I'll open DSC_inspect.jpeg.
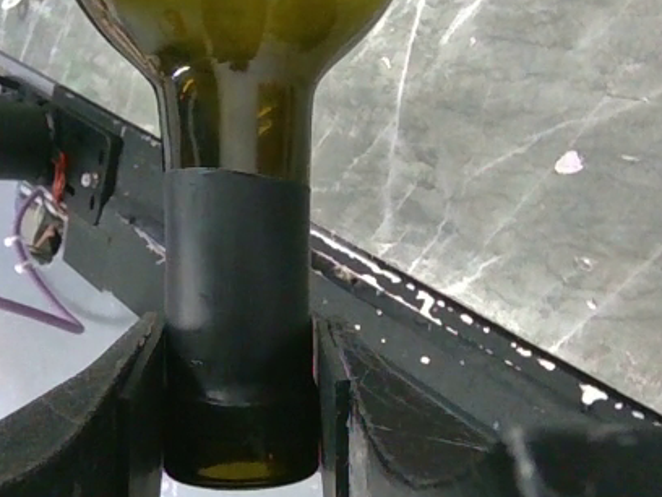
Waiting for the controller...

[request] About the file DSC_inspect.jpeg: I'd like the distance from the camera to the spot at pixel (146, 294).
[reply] 46.9 centimetres.
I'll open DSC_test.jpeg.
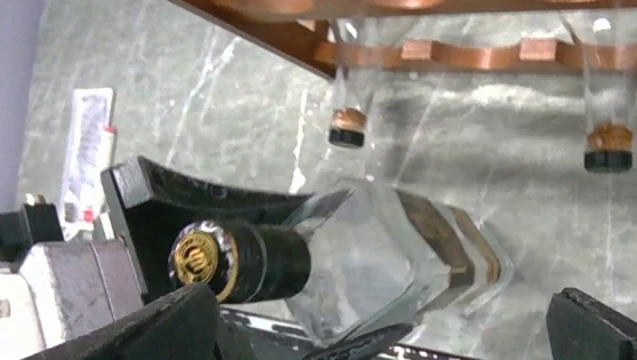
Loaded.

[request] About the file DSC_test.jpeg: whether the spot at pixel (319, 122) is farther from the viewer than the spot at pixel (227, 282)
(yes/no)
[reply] Yes.
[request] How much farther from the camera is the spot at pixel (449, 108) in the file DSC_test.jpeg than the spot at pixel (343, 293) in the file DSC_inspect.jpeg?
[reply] 10.3 centimetres.
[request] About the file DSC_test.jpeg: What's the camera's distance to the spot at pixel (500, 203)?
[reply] 42.4 centimetres.
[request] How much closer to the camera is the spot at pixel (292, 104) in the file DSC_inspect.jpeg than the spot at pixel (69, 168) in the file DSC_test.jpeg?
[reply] 65.5 centimetres.
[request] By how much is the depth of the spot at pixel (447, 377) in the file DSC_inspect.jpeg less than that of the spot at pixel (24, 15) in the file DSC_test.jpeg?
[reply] 57.9 centimetres.
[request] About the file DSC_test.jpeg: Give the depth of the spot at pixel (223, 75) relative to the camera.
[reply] 63.8 centimetres.
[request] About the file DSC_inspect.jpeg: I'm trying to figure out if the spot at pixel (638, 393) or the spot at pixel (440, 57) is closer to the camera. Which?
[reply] The spot at pixel (638, 393).
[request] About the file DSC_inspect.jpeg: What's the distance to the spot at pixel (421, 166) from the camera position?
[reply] 32.7 centimetres.
